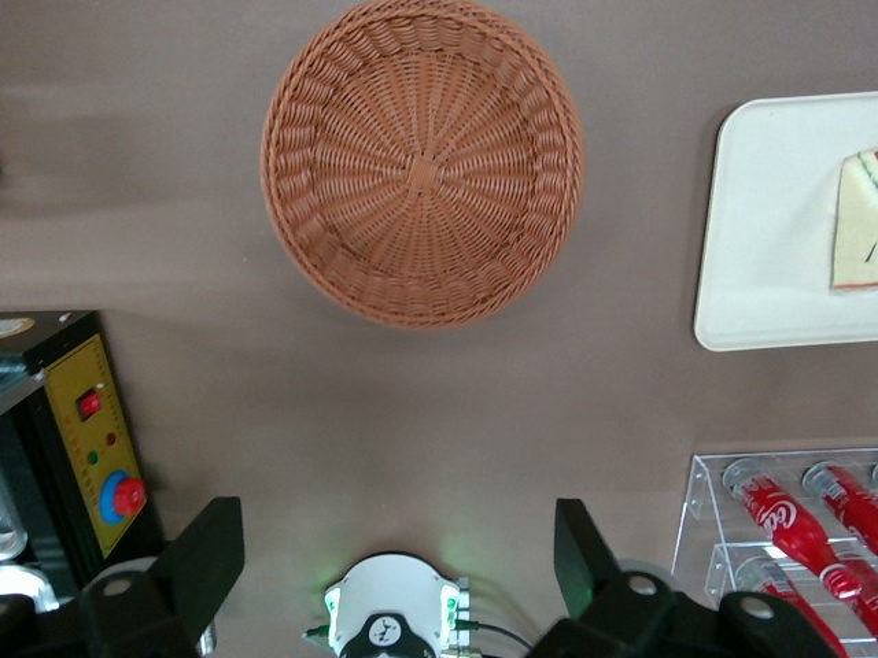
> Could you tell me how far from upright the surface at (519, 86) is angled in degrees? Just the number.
29
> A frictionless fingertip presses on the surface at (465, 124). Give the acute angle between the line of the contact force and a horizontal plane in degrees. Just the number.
89
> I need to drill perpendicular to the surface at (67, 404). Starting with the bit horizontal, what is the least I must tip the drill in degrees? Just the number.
1
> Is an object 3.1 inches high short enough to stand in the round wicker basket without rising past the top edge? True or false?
False
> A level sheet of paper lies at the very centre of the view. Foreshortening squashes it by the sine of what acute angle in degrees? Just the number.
68
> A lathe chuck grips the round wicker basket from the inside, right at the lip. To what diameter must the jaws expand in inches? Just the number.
10.8
